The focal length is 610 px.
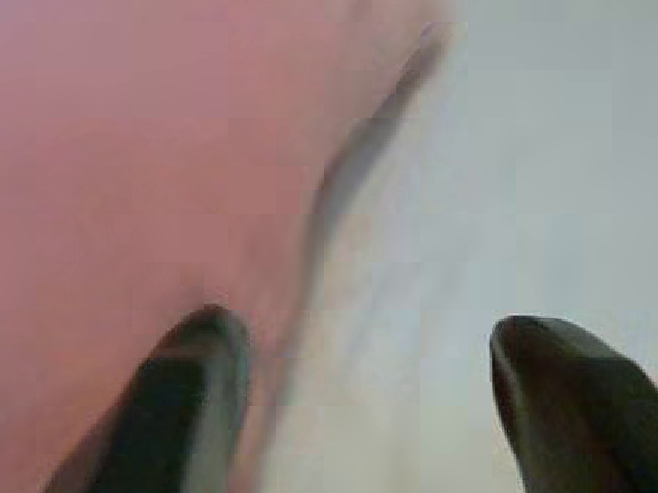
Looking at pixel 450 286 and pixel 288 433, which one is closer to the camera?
pixel 288 433

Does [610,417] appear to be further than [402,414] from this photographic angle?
No

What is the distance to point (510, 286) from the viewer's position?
22.7cm

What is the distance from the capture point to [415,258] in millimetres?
240

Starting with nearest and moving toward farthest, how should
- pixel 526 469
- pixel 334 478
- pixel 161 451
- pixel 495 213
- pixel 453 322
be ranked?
pixel 161 451 < pixel 526 469 < pixel 334 478 < pixel 453 322 < pixel 495 213

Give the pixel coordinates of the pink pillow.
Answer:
(71, 153)

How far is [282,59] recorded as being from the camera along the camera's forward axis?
0.192 metres

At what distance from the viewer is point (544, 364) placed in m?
0.083

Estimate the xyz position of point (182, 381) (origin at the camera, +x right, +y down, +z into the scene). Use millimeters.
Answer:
(-17, 16, 72)

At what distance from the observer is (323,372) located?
0.645ft

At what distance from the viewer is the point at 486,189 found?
0.273 metres

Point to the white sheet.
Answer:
(594, 107)

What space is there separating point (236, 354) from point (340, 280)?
5.40 inches

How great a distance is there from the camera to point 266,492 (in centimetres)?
16.9

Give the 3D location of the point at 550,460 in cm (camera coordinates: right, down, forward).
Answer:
(2.9, 2.8, 7.8)

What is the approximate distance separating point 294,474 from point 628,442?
0.411ft

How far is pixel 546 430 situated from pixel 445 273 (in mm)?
155

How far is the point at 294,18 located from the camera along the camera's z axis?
0.200 m

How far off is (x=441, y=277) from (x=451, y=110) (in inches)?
4.79
